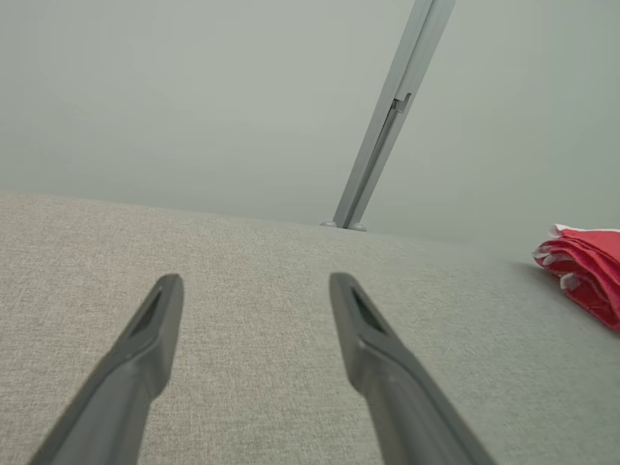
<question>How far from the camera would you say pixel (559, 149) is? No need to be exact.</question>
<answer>83 cm</answer>
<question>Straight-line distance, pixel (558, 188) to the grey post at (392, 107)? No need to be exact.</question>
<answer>47 cm</answer>
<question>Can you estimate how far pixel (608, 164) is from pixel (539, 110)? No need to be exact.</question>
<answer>27 cm</answer>
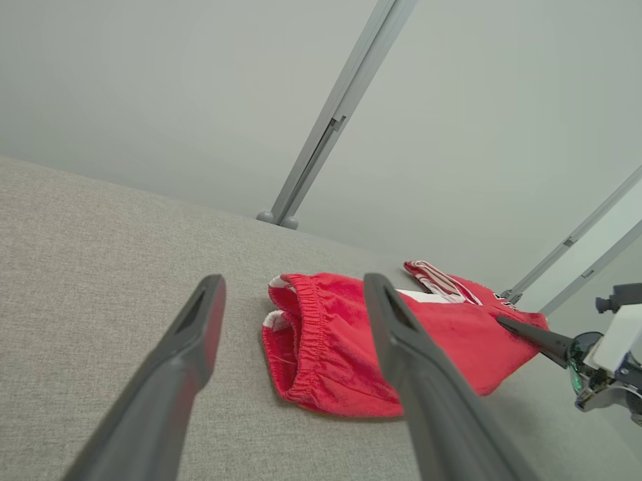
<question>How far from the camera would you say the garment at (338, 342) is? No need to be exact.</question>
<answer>26 cm</answer>
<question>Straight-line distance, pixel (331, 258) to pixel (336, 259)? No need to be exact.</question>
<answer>1 cm</answer>
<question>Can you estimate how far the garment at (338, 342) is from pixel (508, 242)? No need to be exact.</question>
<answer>110 cm</answer>
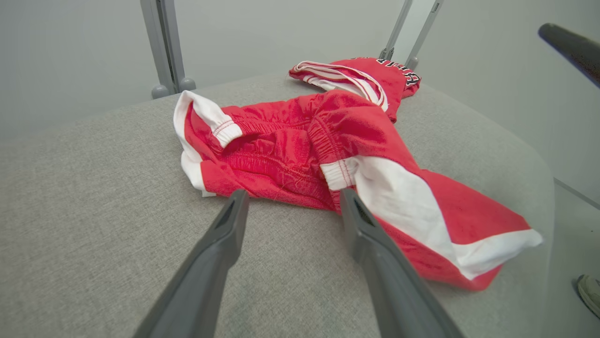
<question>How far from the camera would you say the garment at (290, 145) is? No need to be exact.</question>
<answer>20 cm</answer>
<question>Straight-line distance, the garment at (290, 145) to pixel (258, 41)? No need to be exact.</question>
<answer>57 cm</answer>
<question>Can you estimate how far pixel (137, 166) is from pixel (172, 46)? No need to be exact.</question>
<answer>43 cm</answer>
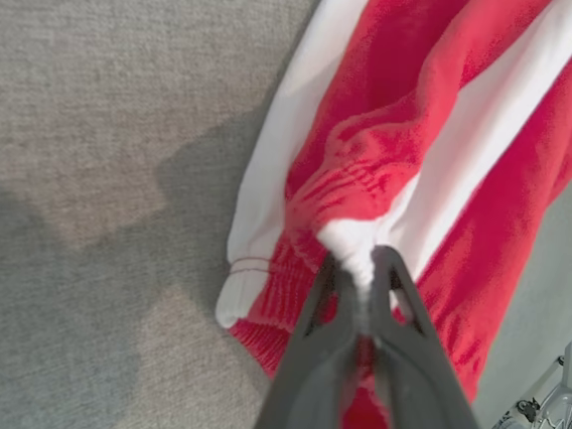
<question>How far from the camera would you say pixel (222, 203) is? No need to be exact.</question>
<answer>17 cm</answer>
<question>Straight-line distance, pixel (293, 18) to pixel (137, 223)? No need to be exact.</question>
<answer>9 cm</answer>
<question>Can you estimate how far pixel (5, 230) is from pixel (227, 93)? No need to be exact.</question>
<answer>7 cm</answer>
